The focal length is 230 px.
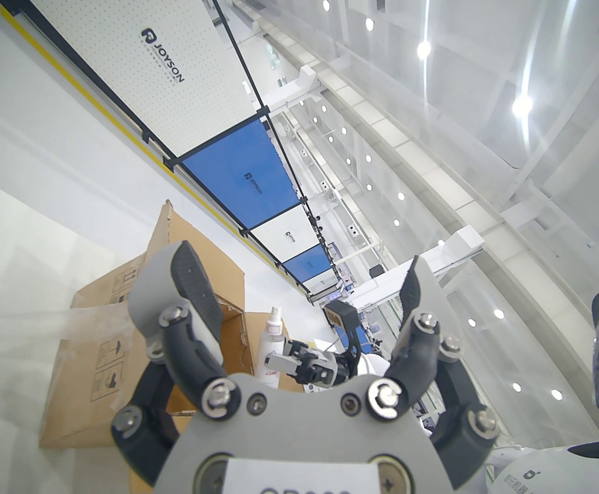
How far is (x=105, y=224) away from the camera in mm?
1180

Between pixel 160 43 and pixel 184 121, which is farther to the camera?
pixel 184 121

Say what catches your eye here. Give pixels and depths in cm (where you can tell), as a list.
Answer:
- spray bottle [272,342]
- box [122,299]: 30.7 cm

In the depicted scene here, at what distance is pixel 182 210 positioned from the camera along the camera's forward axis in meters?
2.051

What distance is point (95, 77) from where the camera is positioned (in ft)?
4.976

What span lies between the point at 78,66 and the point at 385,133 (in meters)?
6.771

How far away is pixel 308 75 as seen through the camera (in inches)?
281.68

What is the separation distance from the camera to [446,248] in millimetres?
5396

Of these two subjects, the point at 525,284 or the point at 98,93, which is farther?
the point at 525,284

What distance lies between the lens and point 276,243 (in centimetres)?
389.7

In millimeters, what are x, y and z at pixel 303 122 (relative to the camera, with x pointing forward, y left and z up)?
(8935, 25, 5052)

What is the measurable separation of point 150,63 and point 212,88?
0.470m

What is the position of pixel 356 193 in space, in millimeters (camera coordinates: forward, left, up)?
(8499, -2011, 2062)

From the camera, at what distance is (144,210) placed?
1549mm

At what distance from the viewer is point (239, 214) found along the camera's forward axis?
3.090 m

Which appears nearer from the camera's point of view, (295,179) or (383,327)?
(295,179)

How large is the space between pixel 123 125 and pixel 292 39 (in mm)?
8873

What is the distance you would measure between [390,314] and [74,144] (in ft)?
26.205
